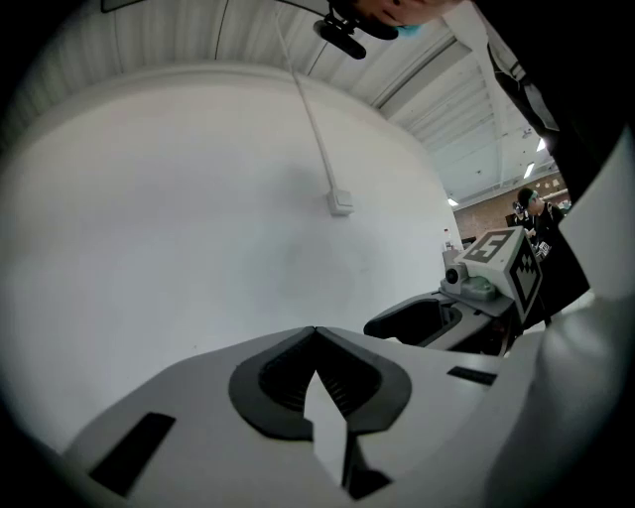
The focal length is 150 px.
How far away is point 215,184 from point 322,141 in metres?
0.503

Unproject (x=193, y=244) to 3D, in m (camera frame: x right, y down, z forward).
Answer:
(-0.308, -0.021, 0.316)

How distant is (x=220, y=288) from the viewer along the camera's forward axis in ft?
1.080

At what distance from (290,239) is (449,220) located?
1.787 metres

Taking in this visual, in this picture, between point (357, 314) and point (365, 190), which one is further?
point (365, 190)

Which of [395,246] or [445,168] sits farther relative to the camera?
[445,168]

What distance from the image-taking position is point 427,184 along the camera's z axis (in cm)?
116.6

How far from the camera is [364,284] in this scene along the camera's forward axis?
1.749ft

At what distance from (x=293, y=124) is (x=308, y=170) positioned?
27.1cm

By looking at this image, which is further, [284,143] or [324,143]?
[324,143]

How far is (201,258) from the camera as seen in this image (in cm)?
32.1

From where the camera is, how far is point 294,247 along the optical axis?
436 mm

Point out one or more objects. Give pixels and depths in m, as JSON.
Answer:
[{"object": "small box", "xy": [340, 205], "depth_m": 0.493}, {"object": "white wall", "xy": [197, 199], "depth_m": 0.335}]

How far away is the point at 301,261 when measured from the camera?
1.437 ft

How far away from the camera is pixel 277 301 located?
385 mm

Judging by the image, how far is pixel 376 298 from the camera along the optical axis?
0.549m

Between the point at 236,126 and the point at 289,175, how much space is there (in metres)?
0.293

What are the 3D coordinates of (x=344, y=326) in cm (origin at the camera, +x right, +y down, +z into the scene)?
(9.3, 24.4, 46.1)
